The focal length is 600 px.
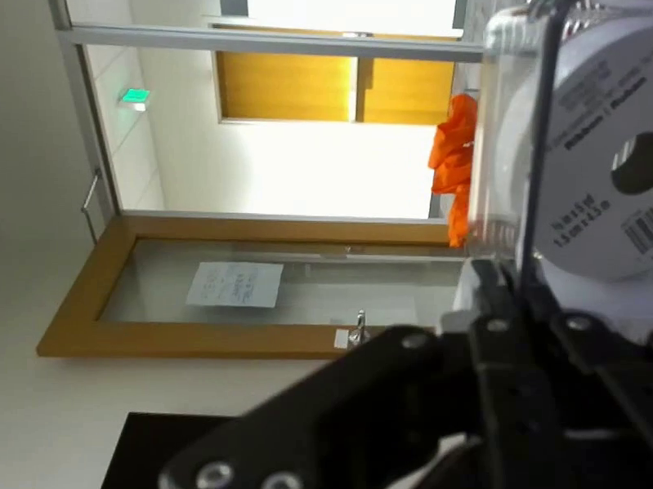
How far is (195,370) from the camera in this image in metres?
2.36

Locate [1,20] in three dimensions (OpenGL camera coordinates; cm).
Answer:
(-135.2, 94.3, -269.3)

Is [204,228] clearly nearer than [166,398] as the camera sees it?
No

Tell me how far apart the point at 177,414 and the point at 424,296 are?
1.23m

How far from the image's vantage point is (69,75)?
2814mm

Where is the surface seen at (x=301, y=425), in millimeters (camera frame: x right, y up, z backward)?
(-4, -28, -96)

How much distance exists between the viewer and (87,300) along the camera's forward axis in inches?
106.41

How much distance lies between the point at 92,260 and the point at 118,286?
21.1cm

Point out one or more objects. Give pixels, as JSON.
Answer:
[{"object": "clear container", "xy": [539, 134]}]

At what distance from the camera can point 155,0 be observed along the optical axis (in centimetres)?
327.2

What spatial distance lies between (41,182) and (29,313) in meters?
0.72

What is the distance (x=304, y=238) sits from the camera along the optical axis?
3171 mm

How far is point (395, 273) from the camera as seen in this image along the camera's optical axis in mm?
3002

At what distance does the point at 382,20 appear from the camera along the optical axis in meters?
3.52

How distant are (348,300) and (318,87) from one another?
63.13 inches

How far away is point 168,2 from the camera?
128.98 inches

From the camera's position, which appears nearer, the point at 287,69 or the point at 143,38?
the point at 143,38
